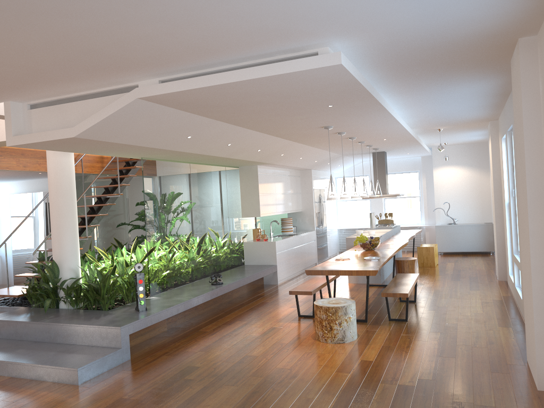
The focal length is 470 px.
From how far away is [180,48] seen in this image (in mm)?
3389

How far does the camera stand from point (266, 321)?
20.2ft

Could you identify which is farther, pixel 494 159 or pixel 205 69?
pixel 494 159

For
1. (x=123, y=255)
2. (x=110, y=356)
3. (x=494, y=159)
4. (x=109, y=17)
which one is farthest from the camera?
(x=494, y=159)

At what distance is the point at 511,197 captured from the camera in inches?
254

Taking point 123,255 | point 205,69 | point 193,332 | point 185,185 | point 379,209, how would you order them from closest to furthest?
point 205,69
point 193,332
point 123,255
point 185,185
point 379,209

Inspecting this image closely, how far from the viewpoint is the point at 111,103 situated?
4168 millimetres

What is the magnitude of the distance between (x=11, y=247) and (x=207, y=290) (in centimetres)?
643

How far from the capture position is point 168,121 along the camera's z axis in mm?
4851

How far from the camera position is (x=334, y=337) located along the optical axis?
5.06 m

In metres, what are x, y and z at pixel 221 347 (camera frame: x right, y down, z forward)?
(-0.55, 1.57, 5.18)

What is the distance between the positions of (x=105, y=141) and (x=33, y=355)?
89.9 inches

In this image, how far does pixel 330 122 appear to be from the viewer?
5.98 m

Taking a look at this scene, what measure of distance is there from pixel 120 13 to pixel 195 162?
4891 mm

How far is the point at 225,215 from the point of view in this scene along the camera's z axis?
27.9ft

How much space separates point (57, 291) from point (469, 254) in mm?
9232

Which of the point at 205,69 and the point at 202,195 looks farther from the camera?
the point at 202,195

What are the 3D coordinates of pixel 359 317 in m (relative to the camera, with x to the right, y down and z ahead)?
(1.13, 1.47, 6.11)

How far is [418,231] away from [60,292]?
753 cm

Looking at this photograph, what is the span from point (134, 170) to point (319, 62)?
20.3 ft

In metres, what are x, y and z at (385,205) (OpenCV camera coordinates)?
(3.18, 0.04, 13.15)

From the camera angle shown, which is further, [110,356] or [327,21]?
[110,356]

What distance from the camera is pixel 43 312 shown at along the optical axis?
19.0 feet
